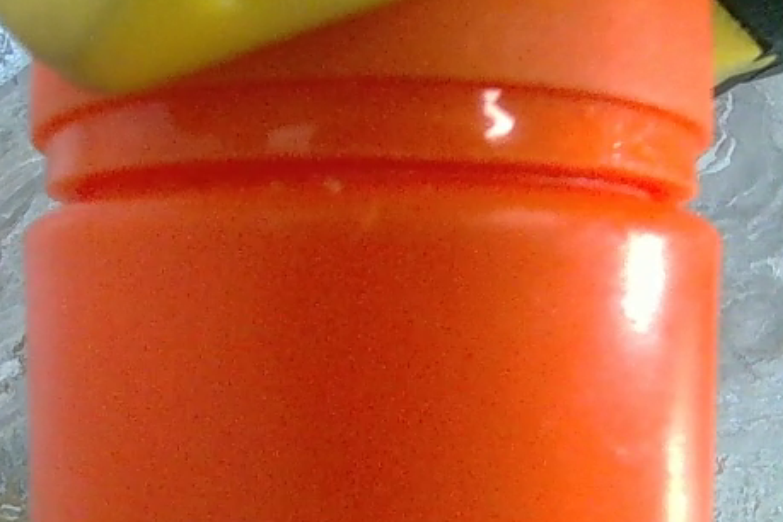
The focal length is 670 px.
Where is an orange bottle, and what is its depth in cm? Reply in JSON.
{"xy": [372, 280], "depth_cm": 4.5}
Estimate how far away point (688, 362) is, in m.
0.05
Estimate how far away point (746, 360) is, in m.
0.35
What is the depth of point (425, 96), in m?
0.04
